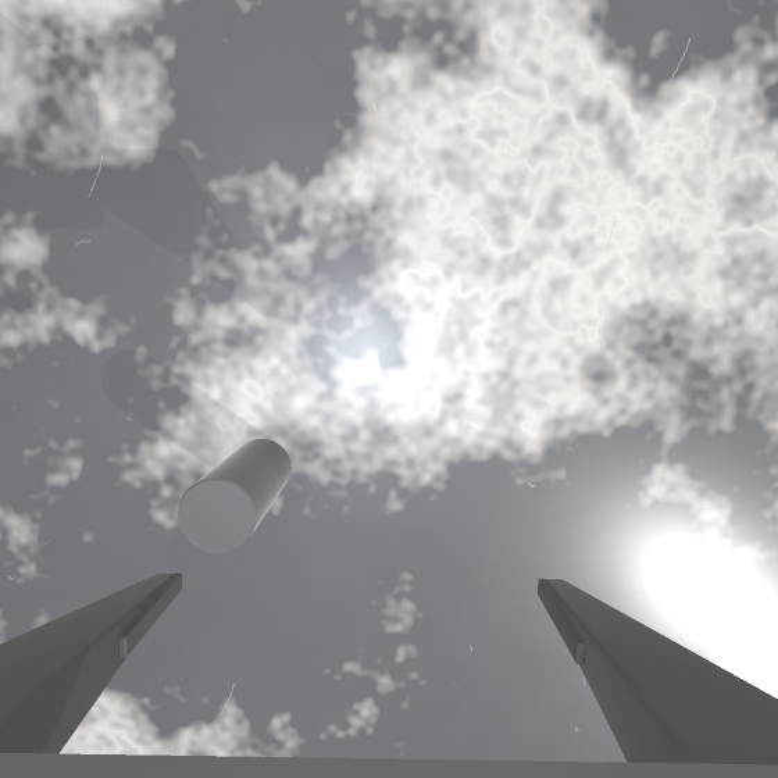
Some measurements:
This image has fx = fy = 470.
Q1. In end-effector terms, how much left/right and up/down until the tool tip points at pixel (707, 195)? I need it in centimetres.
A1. 13.2 cm to the right / 11.1 cm up

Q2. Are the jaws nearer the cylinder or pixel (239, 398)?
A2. The cylinder

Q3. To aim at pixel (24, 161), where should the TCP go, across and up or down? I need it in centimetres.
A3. 13.6 cm to the left / 12.4 cm up

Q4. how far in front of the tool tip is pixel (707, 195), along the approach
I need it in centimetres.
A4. Around 9.1 cm

